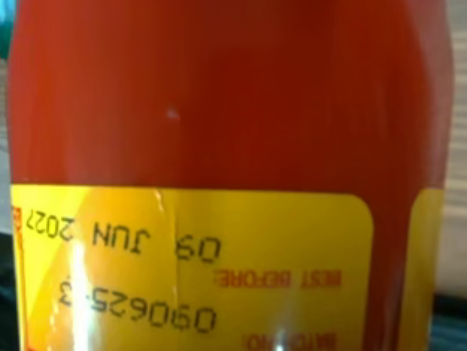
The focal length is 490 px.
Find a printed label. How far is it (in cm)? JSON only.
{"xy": [193, 289], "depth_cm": 5.7}
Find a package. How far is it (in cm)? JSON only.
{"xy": [230, 54], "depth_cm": 5.6}
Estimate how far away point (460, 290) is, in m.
0.35
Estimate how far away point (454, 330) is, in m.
0.35
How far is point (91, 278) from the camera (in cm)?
6.0
